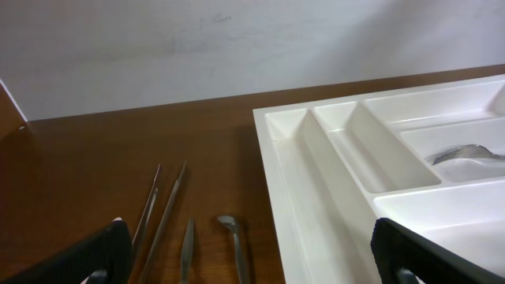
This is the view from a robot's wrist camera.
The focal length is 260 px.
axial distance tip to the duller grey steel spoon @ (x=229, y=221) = 16 centimetres
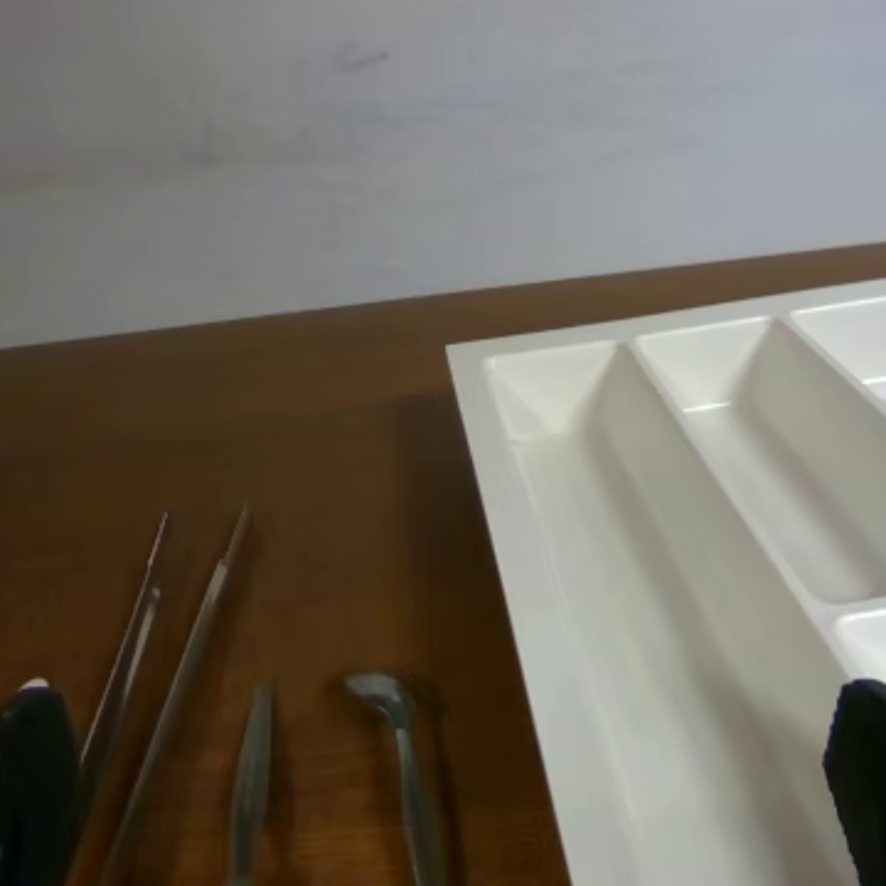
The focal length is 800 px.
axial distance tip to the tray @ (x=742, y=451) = 29 centimetres
